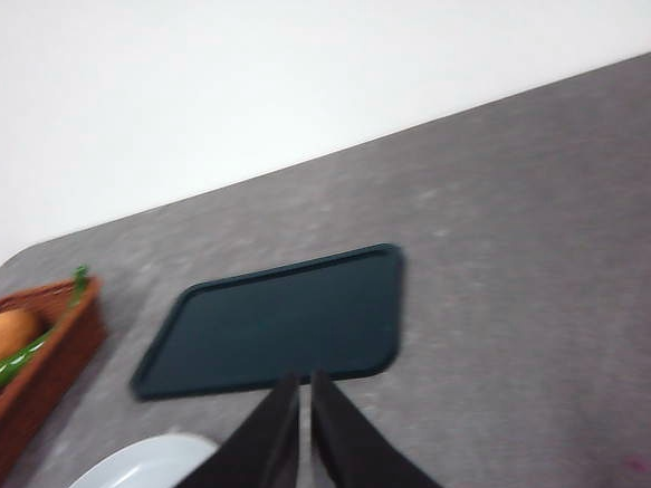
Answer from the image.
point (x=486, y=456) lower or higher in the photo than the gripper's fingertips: lower
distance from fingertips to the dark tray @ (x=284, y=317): 0.35 metres
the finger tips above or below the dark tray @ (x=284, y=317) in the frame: below
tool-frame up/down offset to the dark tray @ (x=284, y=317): 0.15 metres down
